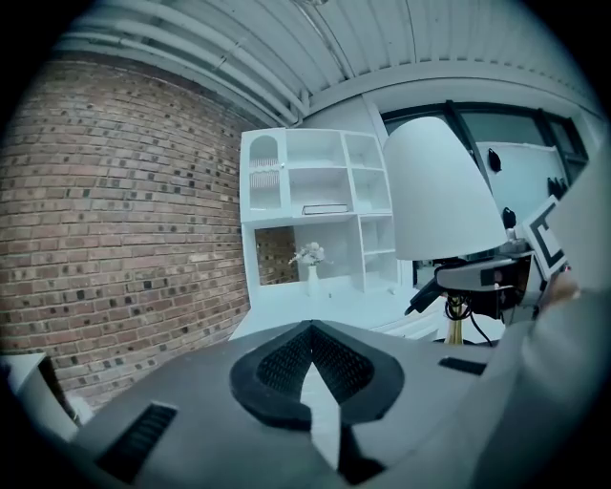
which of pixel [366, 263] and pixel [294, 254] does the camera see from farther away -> Pixel [294, 254] lies farther out.
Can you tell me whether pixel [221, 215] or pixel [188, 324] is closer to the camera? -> Looks like pixel [188, 324].
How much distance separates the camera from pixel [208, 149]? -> It's 0.803 m away.
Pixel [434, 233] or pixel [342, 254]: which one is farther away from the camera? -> That's pixel [342, 254].
